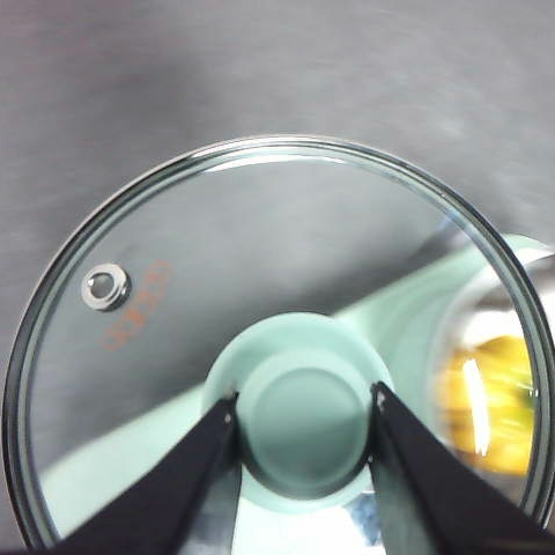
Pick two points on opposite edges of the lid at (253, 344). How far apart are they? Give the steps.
Physical size ≈ 15.7 cm
Opposite edges: (14, 344), (552, 344)
Apparent size = 552 - 14 = 538 px
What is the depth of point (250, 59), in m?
0.416
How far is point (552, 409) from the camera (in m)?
0.158
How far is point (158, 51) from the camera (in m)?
0.405
